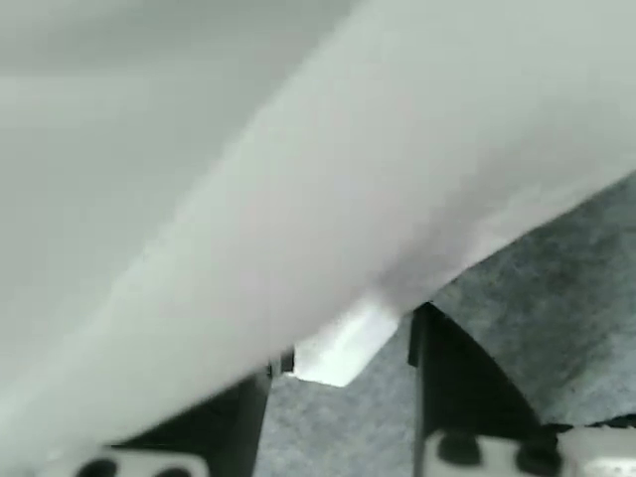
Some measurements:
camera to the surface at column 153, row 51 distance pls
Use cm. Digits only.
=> 8.1
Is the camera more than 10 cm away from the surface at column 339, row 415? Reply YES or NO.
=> YES.
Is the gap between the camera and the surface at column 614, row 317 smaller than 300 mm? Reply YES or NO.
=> YES.
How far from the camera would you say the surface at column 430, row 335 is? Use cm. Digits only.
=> 11.1
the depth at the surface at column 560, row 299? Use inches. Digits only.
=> 5.5
